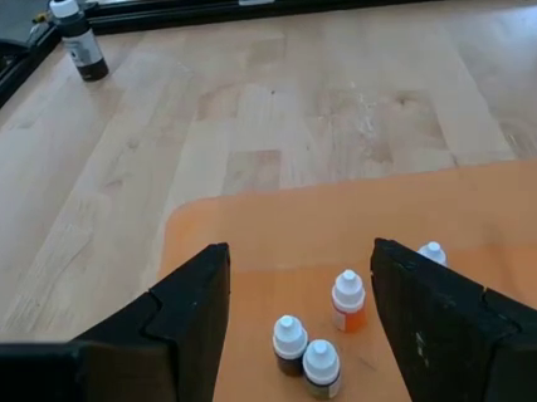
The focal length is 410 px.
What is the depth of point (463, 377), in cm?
6.6
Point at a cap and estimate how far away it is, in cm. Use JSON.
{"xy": [322, 362], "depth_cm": 19.3}
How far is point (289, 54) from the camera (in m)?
0.485
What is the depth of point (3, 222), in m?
0.348
